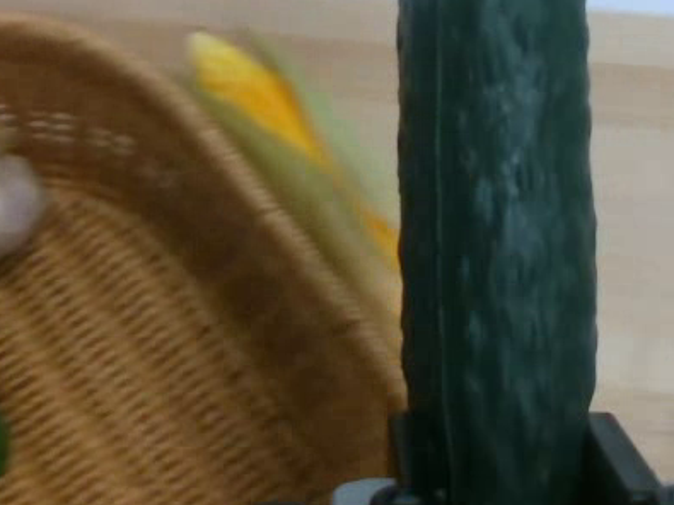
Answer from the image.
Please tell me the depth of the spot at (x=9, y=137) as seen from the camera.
Approximately 401 millimeters.
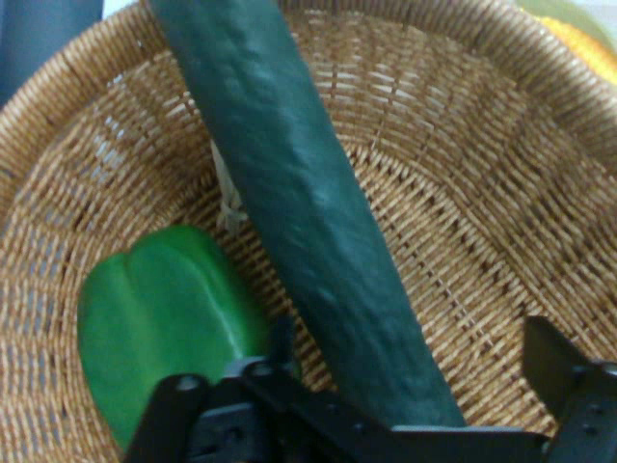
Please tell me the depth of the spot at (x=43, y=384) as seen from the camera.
Approximately 245 millimeters.
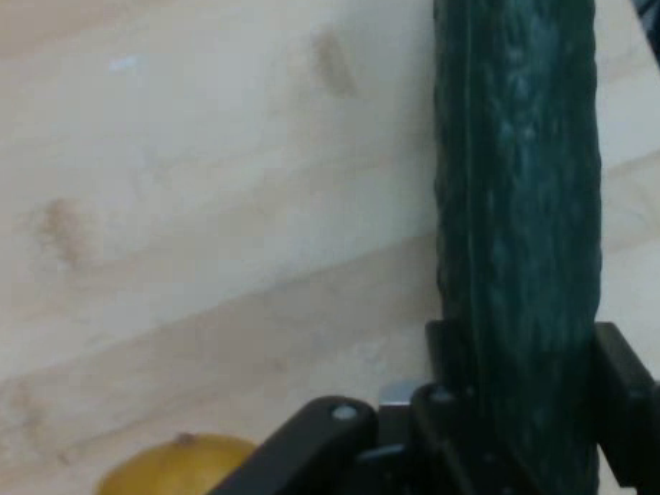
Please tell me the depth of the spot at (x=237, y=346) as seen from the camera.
Approximately 258 millimeters.
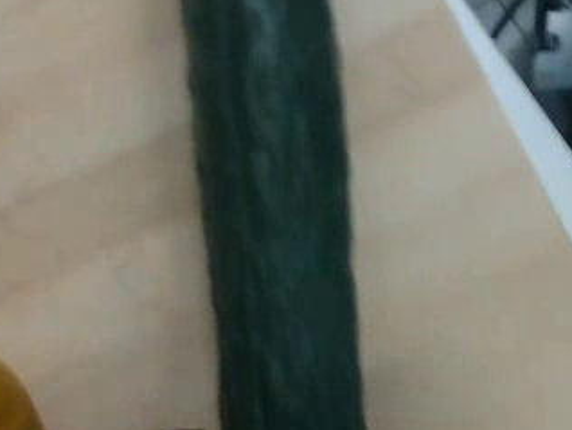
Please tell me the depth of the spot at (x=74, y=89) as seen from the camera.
Approximately 301 millimeters.
